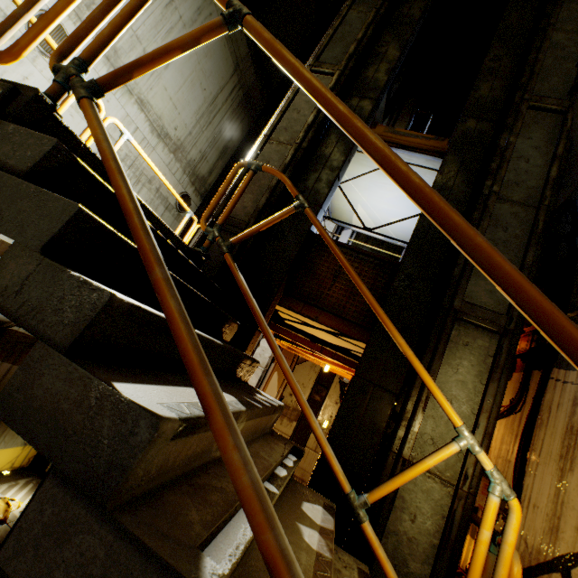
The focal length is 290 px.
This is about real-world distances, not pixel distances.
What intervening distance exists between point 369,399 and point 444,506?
1.02 meters

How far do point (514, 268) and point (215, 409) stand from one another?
105 cm

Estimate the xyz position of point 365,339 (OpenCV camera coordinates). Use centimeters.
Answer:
(100, 65, 377)

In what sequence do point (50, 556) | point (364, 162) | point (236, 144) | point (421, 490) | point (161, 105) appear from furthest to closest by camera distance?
point (236, 144) > point (161, 105) > point (364, 162) > point (421, 490) > point (50, 556)

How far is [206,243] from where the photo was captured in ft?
10.6

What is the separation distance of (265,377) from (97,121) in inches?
238

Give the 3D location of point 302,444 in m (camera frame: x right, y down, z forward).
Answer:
(0.39, 4.67, 8.66)

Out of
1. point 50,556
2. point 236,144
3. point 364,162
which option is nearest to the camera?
point 50,556

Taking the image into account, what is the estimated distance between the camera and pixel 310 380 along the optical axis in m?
9.30

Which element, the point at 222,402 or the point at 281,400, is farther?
the point at 281,400

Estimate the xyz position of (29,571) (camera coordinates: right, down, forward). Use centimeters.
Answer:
(-65, 71, 72)

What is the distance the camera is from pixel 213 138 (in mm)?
11562

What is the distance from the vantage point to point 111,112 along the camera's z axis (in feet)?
25.6

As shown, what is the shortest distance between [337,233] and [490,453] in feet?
20.1

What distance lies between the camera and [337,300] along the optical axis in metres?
3.89

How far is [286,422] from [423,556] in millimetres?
7016

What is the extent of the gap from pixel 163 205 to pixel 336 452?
10280 millimetres

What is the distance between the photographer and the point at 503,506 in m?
5.20

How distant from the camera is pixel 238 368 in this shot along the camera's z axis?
7.80 ft

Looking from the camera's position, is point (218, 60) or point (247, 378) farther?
point (218, 60)

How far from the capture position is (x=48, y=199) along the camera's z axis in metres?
1.18

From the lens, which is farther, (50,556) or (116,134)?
(116,134)

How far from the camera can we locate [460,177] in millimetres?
3840
